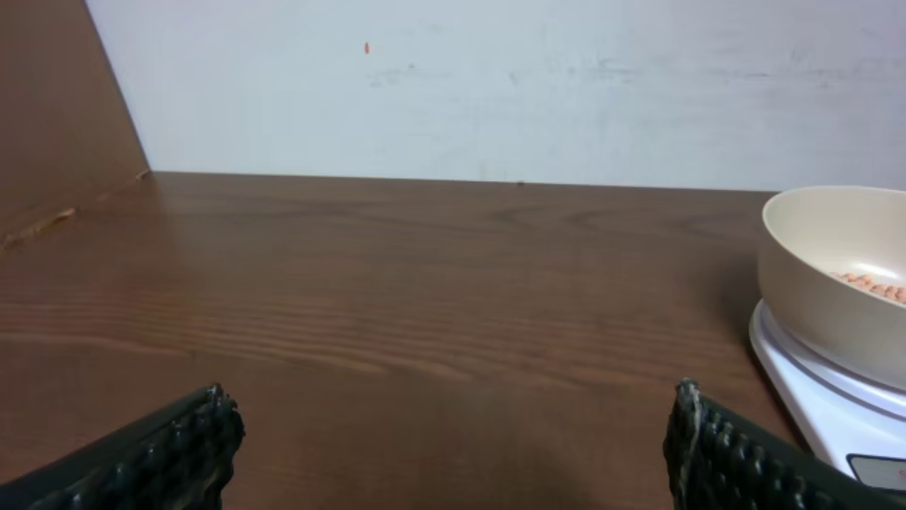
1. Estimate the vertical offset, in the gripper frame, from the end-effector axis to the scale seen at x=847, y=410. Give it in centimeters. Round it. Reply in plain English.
You'd move 12 centimeters down.
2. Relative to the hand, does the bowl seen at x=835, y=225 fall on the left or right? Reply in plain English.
Looks like right.
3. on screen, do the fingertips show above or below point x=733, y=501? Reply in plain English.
The fingertips appear above point x=733, y=501 in the shot.
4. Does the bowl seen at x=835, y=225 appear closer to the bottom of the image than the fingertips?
No.
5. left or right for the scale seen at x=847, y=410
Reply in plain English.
I'm going with right.
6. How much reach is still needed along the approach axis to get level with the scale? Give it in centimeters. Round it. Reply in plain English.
13 centimeters forward.
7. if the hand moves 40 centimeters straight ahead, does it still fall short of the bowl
no
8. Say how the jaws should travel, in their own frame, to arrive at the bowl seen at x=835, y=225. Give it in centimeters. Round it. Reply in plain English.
Shift 29 centimeters right, 6 centimeters down and 25 centimeters forward.
